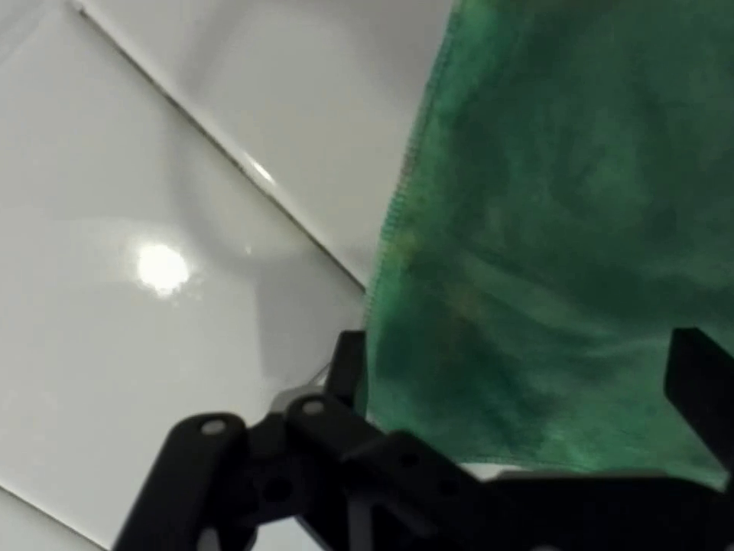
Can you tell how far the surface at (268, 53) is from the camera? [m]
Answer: 0.146 meters.
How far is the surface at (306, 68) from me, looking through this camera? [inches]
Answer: 5.8 inches.
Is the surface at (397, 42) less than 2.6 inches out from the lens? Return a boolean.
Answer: False
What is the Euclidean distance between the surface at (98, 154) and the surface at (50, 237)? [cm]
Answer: 2.5 centimeters.
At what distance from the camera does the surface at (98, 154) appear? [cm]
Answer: 14.8 centimeters.
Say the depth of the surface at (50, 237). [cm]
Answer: 15.1 centimeters.
